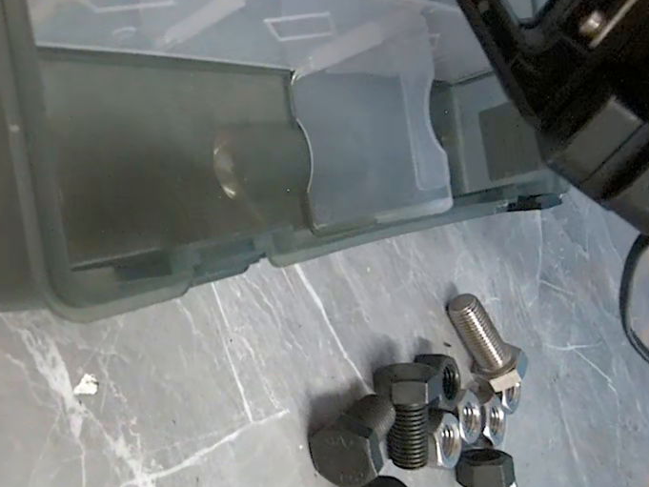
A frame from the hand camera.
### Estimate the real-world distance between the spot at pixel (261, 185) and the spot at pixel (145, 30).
I'd say 7.6 cm.

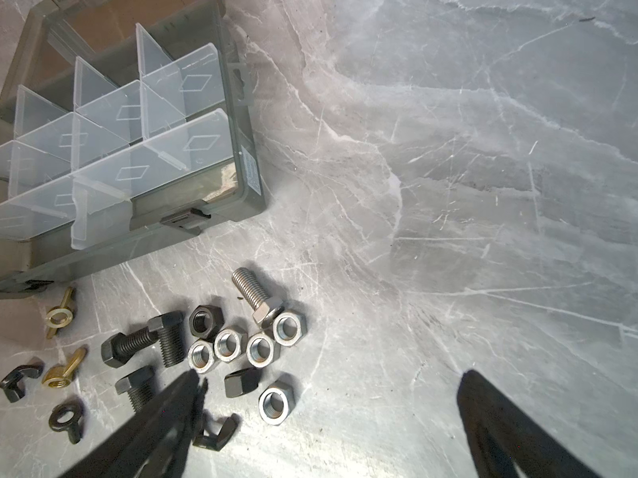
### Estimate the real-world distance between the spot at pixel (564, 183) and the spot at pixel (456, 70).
I'd say 12.0 cm.

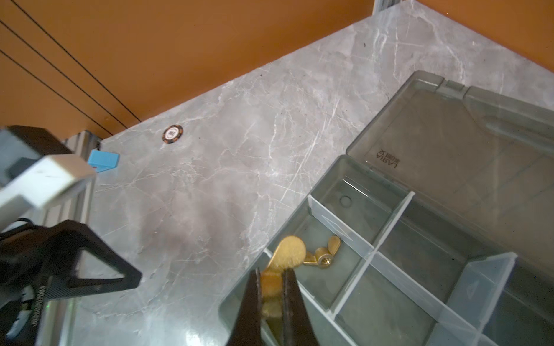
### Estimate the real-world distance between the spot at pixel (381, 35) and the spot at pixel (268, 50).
I'd say 23.0 cm.

